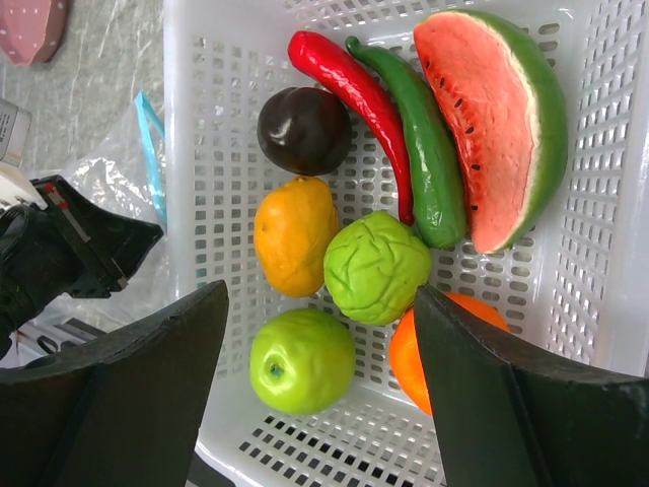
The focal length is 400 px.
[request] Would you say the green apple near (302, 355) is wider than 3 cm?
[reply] Yes.
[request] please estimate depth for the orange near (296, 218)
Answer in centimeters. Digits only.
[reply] 26.6
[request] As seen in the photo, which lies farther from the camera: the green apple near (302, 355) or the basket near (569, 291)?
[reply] green apple
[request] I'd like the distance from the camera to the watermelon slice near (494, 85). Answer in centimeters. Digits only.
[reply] 21.1
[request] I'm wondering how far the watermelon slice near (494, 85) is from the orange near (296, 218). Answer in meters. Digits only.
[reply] 0.141
